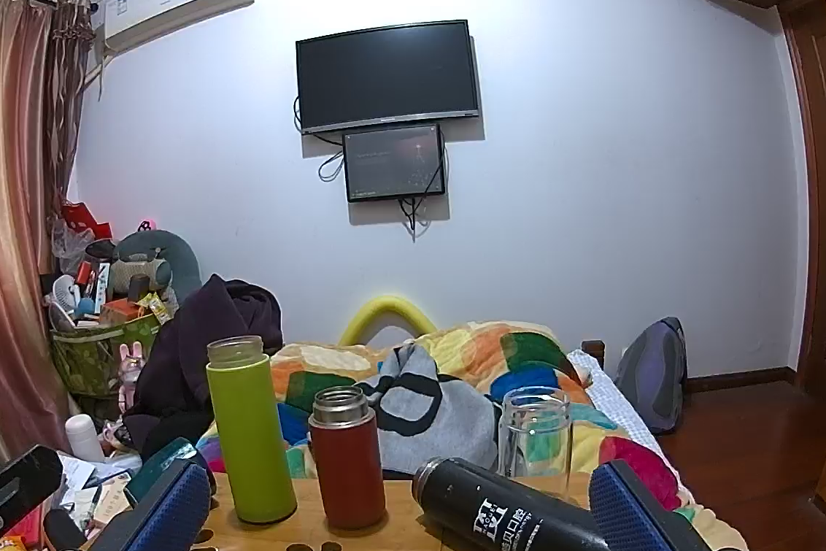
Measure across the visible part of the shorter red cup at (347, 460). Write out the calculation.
Actual size ~ 6.1 cm
Edge pixels: (314, 464), (381, 456)
Size in the image = sqrt((381 - 314)**2 + (464 - 456)**2) = 67 px
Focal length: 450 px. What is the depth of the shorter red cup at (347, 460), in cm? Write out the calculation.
Depth = focal length * actual size / size in the image = 450 * 6.1 / 67 = 41.0 cm
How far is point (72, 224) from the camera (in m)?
1.800
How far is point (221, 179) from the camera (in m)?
1.874
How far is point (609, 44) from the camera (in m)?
1.521
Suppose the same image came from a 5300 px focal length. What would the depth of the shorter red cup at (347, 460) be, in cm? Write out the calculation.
Depth = focal length * actual size / size in the image = 5300 * 6.1 / 67 = 482.5 cm
